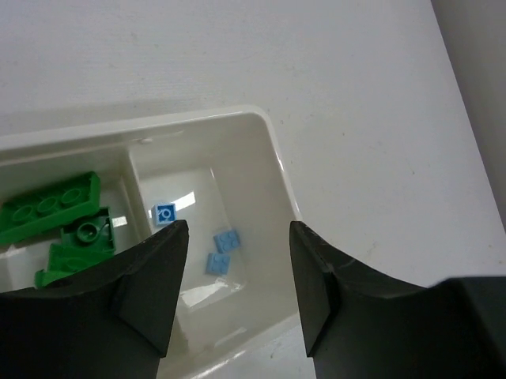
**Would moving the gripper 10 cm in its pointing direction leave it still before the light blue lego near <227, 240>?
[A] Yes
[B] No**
B

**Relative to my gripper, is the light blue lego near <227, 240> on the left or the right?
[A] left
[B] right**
A

